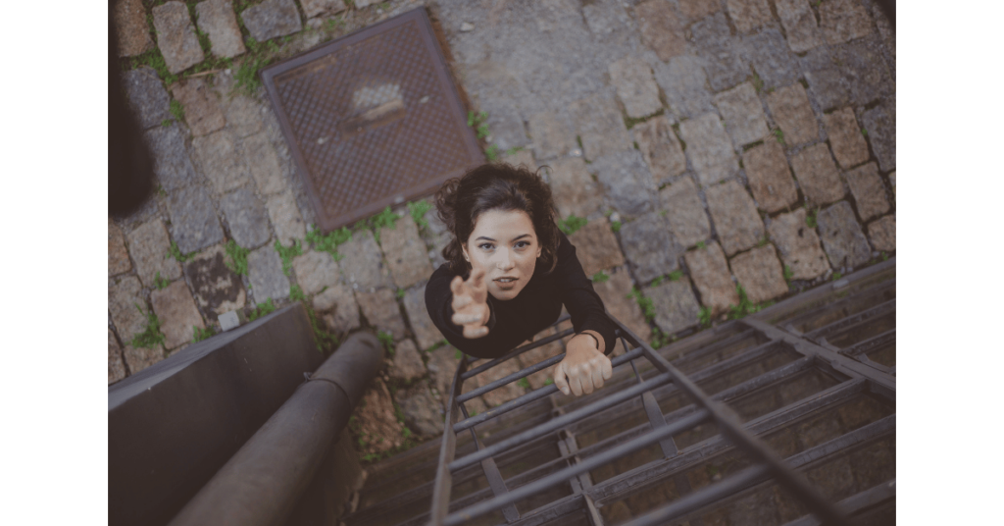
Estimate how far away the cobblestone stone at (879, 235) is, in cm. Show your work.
Edge pixels: (887, 214), (887, 252)
Real size ~ 28.0 cm
Apparent size = 252 - 214 = 38 px
Focal length ~ 430 px
Depth = focal length * real size / apparent size = 430 * 28.0 / 38 = 316.8 cm
